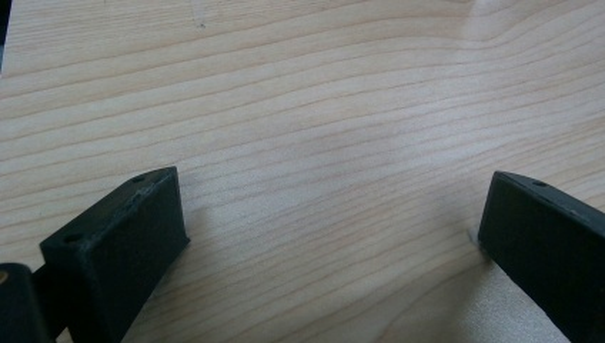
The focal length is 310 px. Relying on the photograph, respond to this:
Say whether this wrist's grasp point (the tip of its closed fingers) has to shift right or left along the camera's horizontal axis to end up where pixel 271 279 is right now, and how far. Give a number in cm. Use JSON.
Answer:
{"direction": "left", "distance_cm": 1.9}

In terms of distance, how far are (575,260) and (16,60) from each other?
194 millimetres

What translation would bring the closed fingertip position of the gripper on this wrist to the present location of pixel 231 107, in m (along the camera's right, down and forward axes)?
(-0.037, -0.032, 0.005)

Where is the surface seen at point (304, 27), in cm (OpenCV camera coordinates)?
(0.1, -6.4, 13.7)

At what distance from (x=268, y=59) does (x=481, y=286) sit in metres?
0.112

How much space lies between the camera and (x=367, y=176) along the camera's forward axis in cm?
10.7

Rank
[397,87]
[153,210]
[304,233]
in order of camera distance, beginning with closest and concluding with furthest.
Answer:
[153,210] < [304,233] < [397,87]

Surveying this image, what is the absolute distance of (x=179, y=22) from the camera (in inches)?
5.40

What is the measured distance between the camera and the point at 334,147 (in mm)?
111

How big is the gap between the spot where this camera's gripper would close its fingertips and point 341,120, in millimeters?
27

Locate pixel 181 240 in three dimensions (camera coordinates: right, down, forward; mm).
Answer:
(-35, 20, 90)

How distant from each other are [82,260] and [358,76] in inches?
4.29

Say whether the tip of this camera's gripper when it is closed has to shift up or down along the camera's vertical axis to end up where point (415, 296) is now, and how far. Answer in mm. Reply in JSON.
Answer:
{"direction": "down", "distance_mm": 29}

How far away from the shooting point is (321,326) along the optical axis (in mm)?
87

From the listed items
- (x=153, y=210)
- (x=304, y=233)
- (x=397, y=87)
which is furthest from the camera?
(x=397, y=87)

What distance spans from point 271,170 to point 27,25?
12.9 cm

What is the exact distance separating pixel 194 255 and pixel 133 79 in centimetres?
7.7

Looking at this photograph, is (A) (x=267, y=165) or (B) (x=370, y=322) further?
(A) (x=267, y=165)

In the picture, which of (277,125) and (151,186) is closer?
(151,186)

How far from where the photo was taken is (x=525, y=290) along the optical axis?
0.241 feet

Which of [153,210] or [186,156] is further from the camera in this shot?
[186,156]

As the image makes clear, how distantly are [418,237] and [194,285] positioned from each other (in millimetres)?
70

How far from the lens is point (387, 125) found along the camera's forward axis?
0.380 ft

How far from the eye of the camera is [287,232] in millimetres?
99

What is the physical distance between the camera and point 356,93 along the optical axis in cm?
12.2

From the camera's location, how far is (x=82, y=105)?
118 millimetres

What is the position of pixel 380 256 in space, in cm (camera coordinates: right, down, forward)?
(2.4, 2.6, 9.6)
